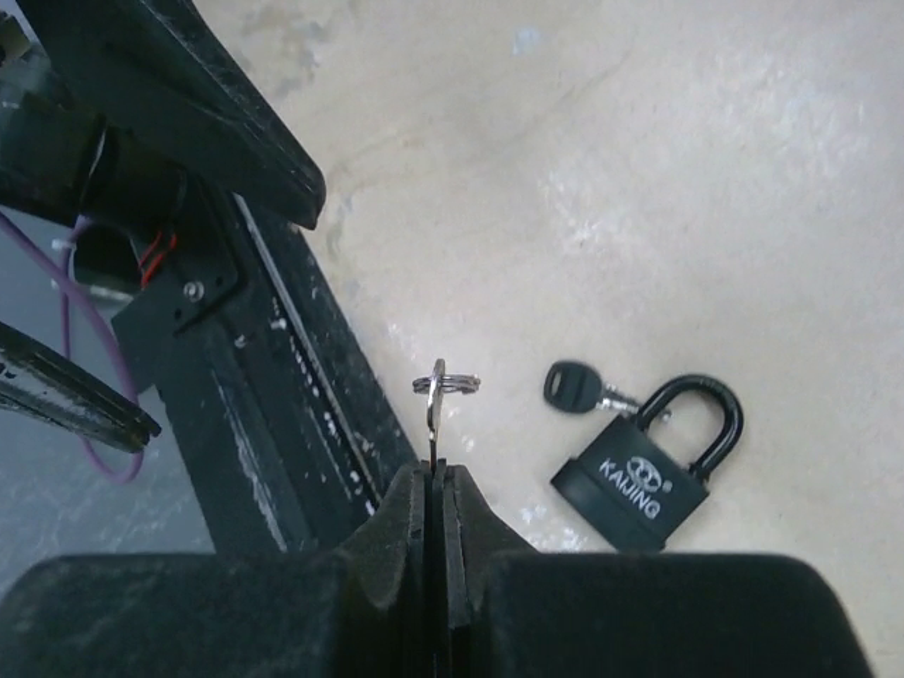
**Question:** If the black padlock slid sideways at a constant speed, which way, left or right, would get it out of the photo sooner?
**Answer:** right

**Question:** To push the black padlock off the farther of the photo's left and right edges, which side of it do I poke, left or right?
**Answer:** right

